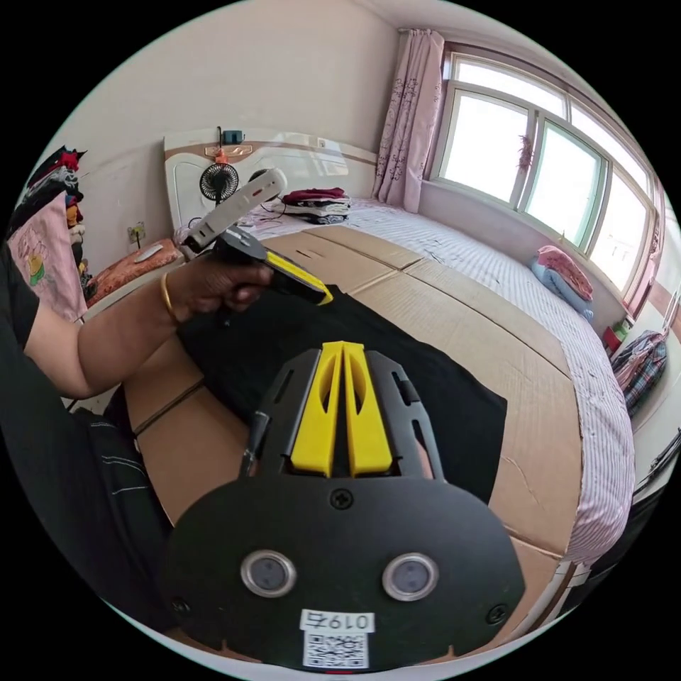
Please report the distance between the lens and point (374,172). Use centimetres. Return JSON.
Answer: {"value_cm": 396.8}
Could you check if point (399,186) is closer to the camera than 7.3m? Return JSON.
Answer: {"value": true}
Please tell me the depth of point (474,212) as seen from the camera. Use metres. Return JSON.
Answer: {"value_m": 3.383}
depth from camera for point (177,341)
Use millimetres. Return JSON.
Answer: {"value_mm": 638}
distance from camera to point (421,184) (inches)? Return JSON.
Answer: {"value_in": 145.7}
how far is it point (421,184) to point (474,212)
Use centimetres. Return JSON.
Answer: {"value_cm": 146.6}
